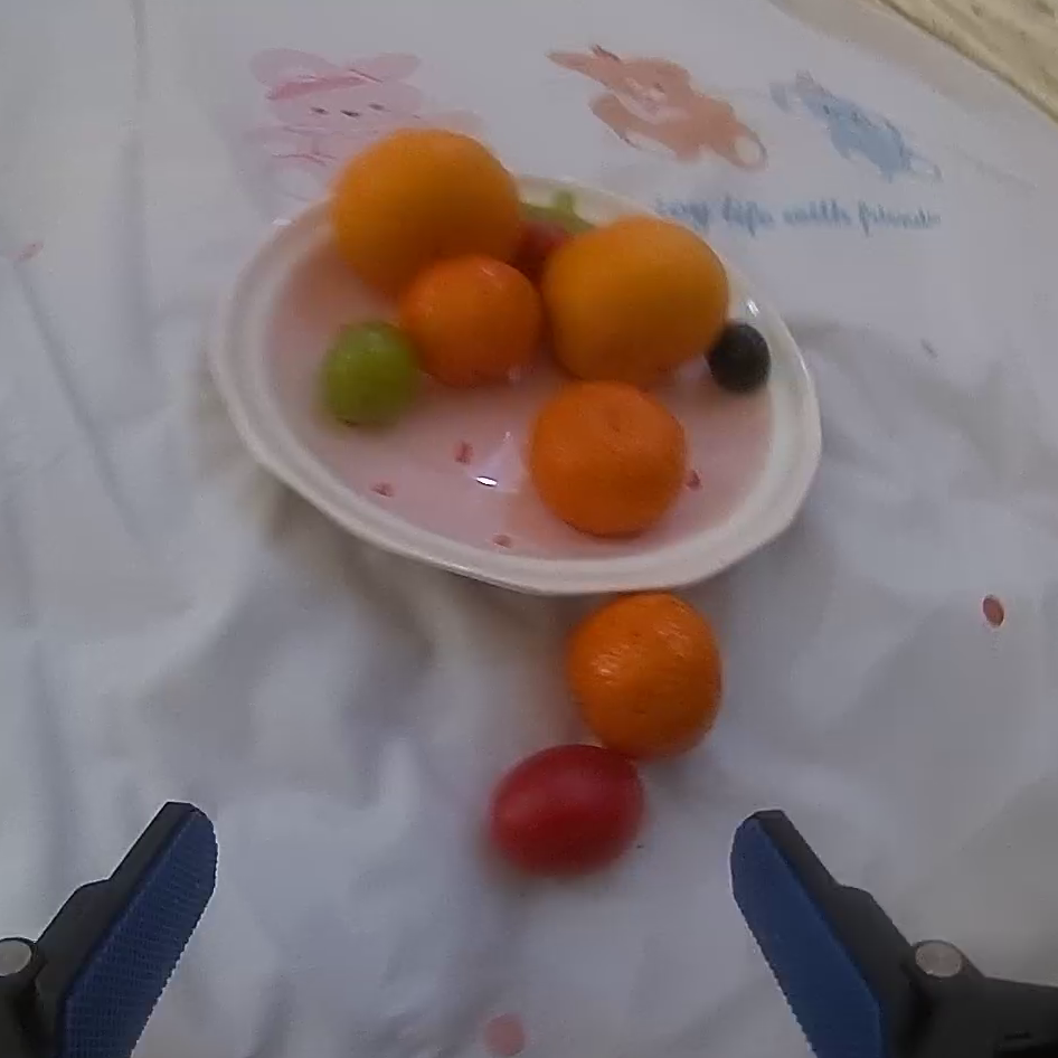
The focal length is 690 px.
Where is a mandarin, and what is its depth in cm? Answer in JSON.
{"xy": [644, 672], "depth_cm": 15.4}
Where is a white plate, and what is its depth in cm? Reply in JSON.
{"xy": [787, 469], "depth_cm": 19.6}
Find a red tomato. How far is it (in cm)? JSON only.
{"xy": [566, 806], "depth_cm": 15.2}
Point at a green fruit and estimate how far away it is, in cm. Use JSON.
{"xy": [368, 374], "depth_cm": 18.8}
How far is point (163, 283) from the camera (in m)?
0.206
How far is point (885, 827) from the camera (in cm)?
16.8
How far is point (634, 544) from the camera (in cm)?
18.9
